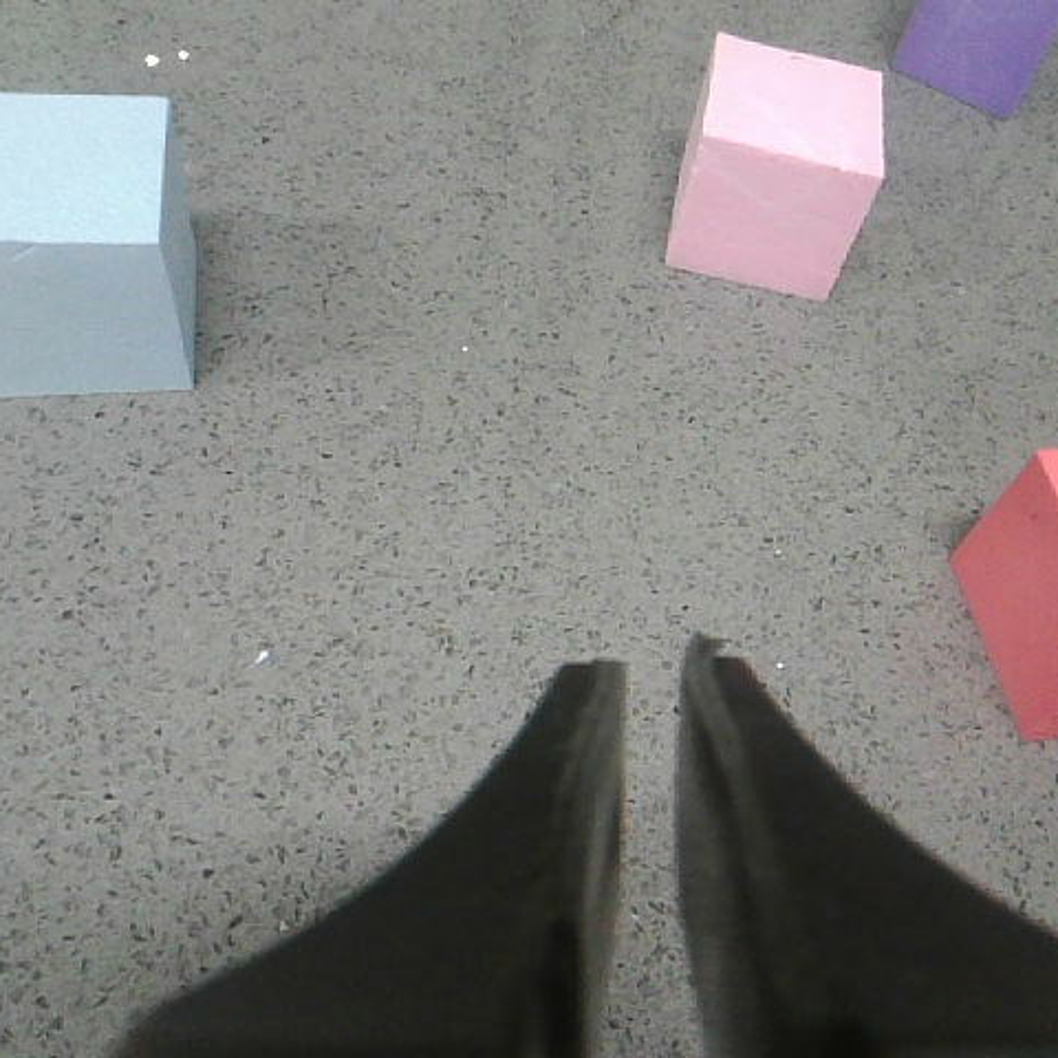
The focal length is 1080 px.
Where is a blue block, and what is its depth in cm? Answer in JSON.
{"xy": [69, 241], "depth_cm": 27.5}
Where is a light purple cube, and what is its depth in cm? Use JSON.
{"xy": [975, 49], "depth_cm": 47.7}
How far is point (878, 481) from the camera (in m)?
0.359
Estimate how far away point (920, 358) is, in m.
0.396
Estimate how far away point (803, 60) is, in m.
0.385
